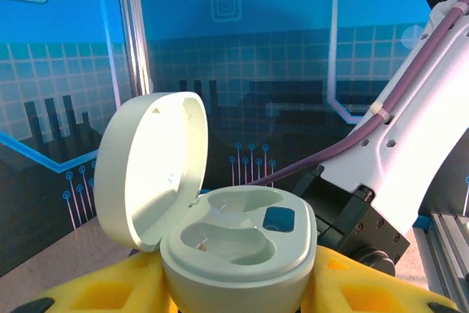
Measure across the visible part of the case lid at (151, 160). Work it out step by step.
Physical size ≈ 3.8 cm
Edge pixels: (136, 247), (164, 93)
Size in pixels = √((164 − 136)² + (247 − 93)²) = 157 px
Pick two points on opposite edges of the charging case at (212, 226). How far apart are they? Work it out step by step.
Physical size ≈ 6.1 cm
Edge pixels: (109, 124), (297, 309)
Size in pixels = √((297 − 109)² + (309 − 124)²) = 264 px
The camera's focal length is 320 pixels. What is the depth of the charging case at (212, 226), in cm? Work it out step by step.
Depth = focal length × physical size ÷ size in pixels = 320 × 6.1 ÷ 264 = 7.4 cm
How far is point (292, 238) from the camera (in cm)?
7.8
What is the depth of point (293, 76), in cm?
72.8
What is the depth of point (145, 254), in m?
0.082
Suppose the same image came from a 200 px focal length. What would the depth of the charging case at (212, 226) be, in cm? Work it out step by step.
Depth = focal length × physical size ÷ size in pixels = 200 × 6.1 ÷ 264 = 4.6 cm
